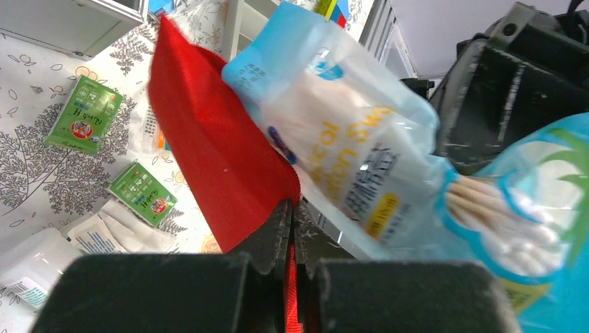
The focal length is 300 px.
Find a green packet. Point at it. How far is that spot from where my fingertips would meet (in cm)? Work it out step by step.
Where the fingertips would meet: at (291, 207), depth ~ 14.9 cm
Green packet: at (89, 112), depth ~ 25.0 cm
Forward = object depth - fingertip depth = 25.0 - 14.9 = 10.1 cm
Right of the fingertips ~ -17.3 cm
Down from the fingertips ~ -6.7 cm
Total distance = sqrt(forward**2 + right**2 + down**2) = sqrt(10.1**2 + (-17.3)**2 + (-6.7)**2) = 21.1 cm
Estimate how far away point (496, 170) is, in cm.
10.7
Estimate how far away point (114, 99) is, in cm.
26.5
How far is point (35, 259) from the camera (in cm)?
20.9
